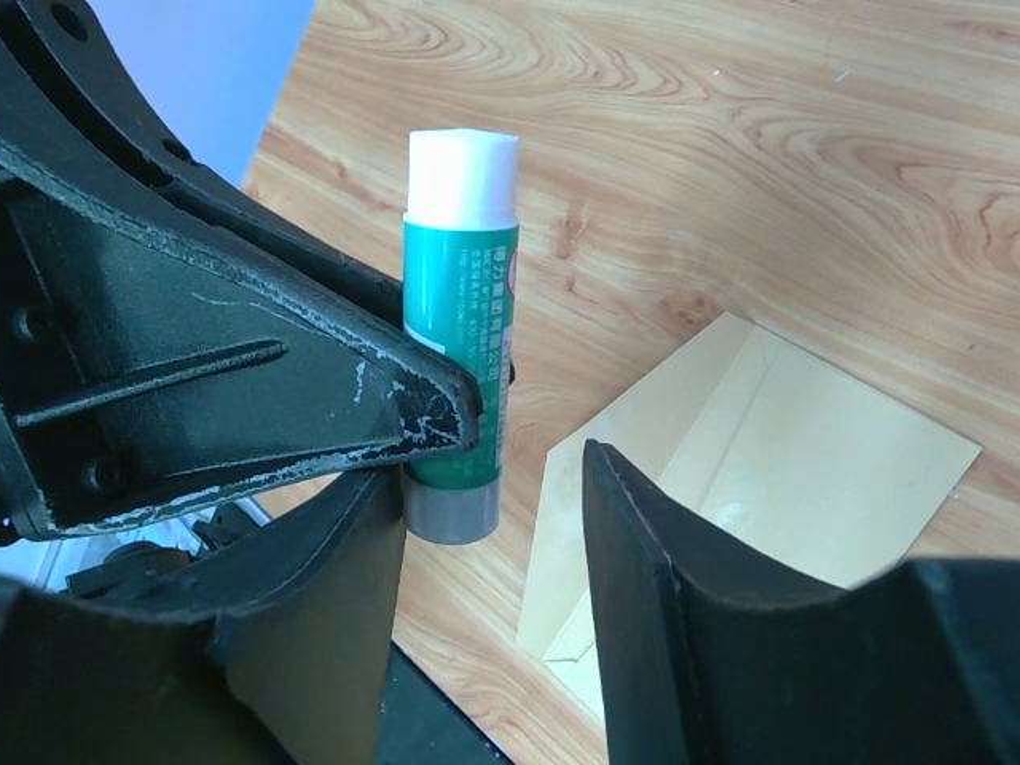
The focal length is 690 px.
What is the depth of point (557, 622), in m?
0.389
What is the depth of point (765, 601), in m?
0.064
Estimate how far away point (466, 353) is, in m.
0.115
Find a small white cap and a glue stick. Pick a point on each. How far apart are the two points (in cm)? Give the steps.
Small white cap: pixel (459, 160), depth: about 10.5 cm
Glue stick: pixel (459, 219), depth: about 10.7 cm
Difference across the image: about 0.9 cm
Depth difference = 10.7 - 10.5 = 0.2 cm
Straight-line distance = sqrt(difference across the image^2 + depth difference^2) = sqrt(0.9^2 + 0.2^2) = 0.9 cm
